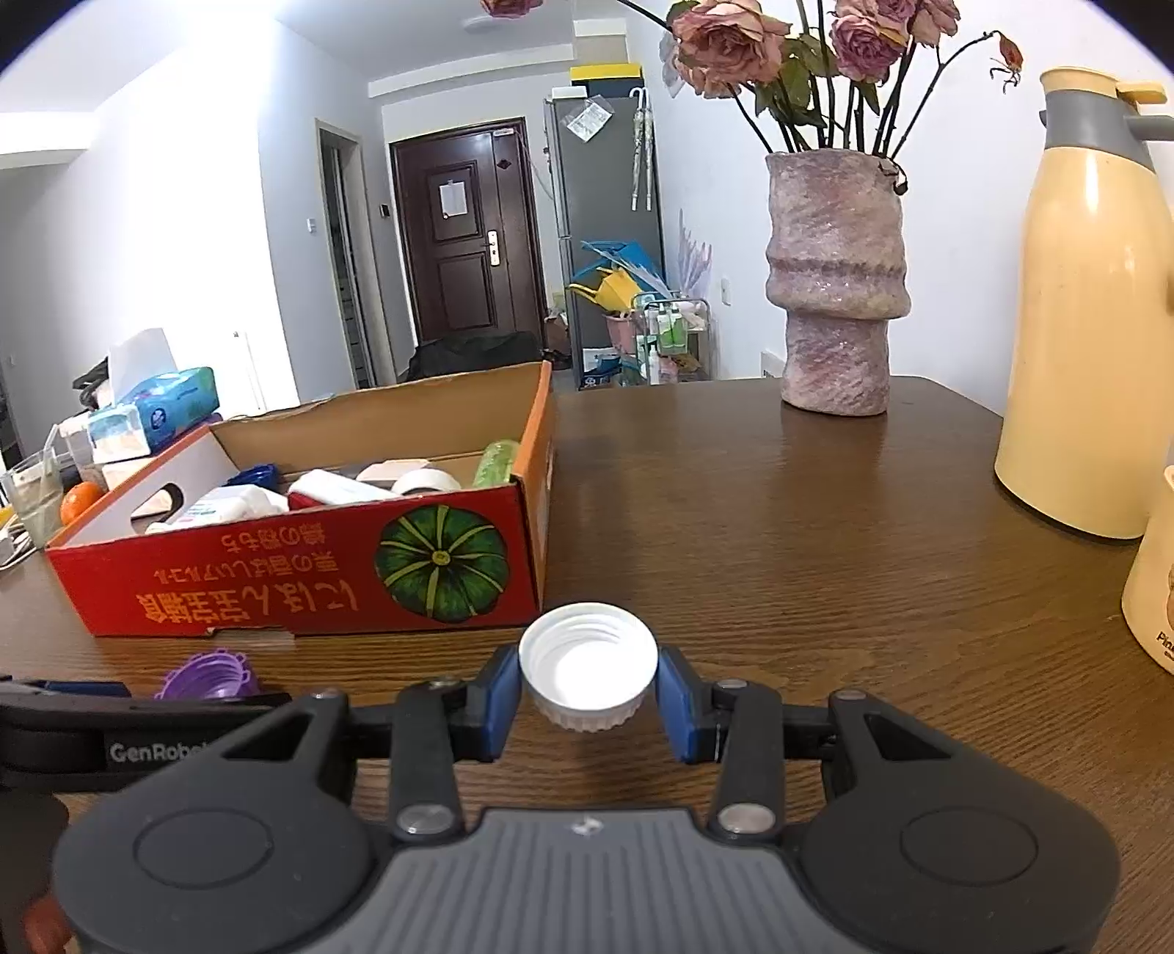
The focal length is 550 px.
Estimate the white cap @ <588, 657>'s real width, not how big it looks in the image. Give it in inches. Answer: Around 1.4 in across.
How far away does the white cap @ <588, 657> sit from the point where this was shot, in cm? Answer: 14.7 cm, roughly.
